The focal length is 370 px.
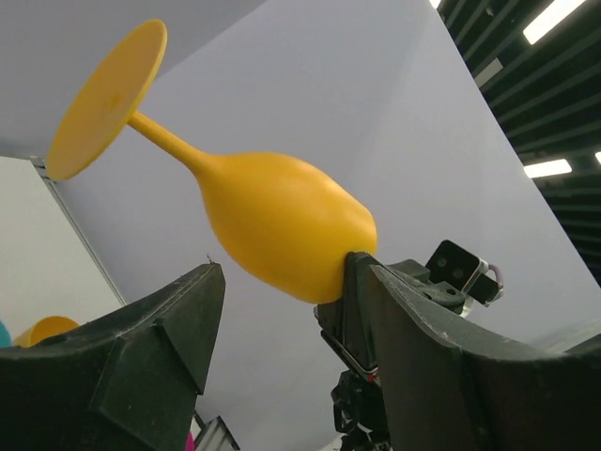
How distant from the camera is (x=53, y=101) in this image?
0.721m

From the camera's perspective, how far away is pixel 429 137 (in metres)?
0.810

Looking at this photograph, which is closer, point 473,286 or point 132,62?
point 132,62

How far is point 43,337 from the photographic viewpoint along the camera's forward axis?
42.4 cm

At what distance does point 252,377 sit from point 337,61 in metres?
0.742

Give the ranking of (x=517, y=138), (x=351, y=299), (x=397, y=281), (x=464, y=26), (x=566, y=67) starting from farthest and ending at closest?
(x=517, y=138) → (x=464, y=26) → (x=566, y=67) → (x=351, y=299) → (x=397, y=281)

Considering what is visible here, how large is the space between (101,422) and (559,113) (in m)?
3.390

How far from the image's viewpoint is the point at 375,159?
0.816 metres

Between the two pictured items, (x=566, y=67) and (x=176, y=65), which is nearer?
(x=176, y=65)

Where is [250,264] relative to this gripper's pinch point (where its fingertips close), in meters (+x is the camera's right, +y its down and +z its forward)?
(-0.025, 0.003, 0.052)

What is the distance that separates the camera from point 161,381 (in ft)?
0.284

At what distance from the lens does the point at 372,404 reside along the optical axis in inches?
12.27

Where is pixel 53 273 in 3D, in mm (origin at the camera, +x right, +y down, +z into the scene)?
(-472, 84, 684)

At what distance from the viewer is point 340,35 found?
80.8 cm

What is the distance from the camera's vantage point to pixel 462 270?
31.8 centimetres

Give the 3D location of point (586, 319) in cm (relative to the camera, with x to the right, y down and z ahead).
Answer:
(62.4, 20.1, 80.5)

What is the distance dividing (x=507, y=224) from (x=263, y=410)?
2.288ft

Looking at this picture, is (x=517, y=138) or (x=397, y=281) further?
(x=517, y=138)

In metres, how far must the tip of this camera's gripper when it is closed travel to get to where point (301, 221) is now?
0.049

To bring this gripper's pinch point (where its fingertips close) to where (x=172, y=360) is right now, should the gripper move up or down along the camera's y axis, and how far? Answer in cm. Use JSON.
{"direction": "down", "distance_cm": 1.7}

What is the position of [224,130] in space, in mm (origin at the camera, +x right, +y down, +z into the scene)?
(-182, -226, 839)

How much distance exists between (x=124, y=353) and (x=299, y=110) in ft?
2.648

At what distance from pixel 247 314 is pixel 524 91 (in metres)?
3.084

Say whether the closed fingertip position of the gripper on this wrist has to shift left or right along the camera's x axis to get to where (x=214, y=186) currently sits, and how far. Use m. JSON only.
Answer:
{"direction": "left", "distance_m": 0.040}

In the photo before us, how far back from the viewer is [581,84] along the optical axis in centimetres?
239.4

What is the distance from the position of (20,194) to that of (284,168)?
765 mm

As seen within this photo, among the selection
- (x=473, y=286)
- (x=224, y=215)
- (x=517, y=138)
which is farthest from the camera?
(x=517, y=138)
